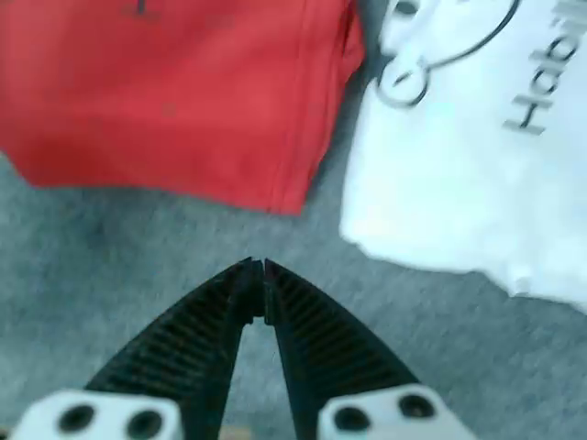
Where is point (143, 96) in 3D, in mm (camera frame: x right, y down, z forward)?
(-69, -56, 199)

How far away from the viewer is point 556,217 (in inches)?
8.72

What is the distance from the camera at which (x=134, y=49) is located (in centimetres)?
19.4

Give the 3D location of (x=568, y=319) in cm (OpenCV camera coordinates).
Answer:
(17.7, 6.6, 26.4)

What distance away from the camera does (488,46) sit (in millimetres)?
199

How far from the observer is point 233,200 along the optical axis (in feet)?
0.731

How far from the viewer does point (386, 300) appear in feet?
0.851

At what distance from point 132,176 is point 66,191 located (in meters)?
0.054

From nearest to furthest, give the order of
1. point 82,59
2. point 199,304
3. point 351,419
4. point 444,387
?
point 351,419 < point 199,304 < point 82,59 < point 444,387

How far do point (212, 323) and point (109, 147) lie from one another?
0.136 metres

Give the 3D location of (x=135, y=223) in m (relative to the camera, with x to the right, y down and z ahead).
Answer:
(-0.090, 0.005, 0.244)

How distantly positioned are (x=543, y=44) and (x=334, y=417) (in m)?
0.204

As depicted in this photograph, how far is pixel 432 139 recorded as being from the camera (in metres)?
0.212

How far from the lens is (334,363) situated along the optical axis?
9.2 cm

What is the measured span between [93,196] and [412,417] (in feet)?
0.710

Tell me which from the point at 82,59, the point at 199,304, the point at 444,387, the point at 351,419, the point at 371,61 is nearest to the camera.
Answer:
the point at 351,419

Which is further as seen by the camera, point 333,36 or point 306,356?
point 333,36

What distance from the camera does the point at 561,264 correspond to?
225mm

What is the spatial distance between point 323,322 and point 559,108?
0.591ft

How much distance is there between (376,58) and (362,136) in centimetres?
4.1

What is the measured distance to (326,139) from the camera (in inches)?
8.28

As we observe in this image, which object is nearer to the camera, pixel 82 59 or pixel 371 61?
pixel 82 59

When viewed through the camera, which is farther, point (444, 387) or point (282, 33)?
point (444, 387)
